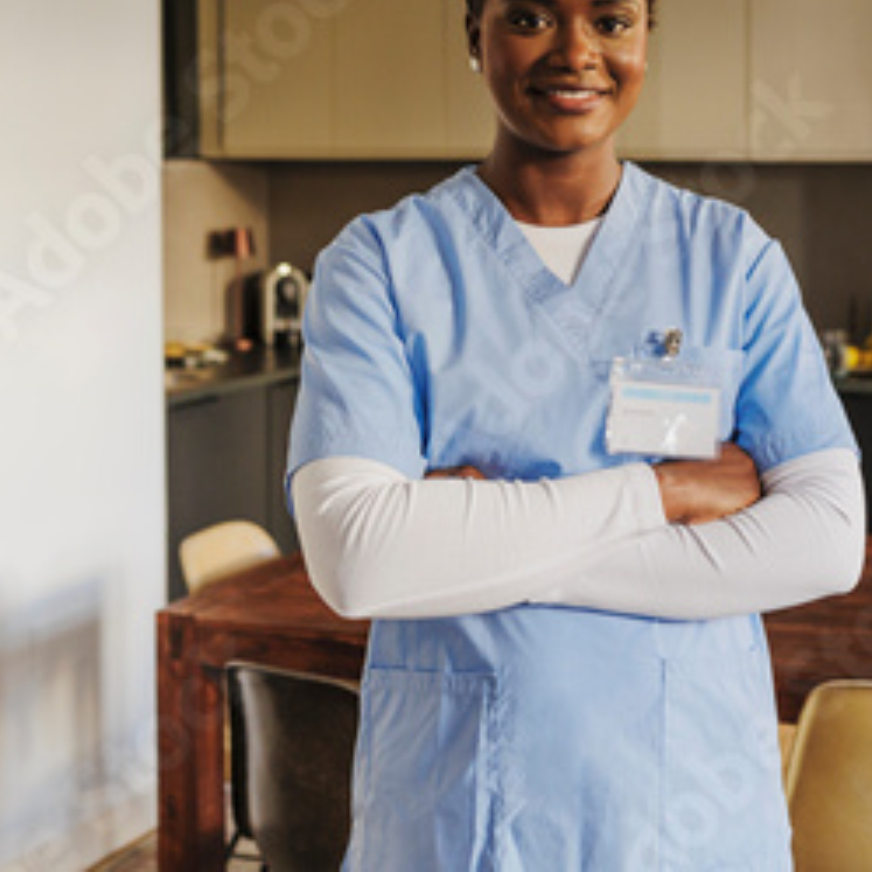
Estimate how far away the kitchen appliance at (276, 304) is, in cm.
566.8
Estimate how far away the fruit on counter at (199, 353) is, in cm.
518.0
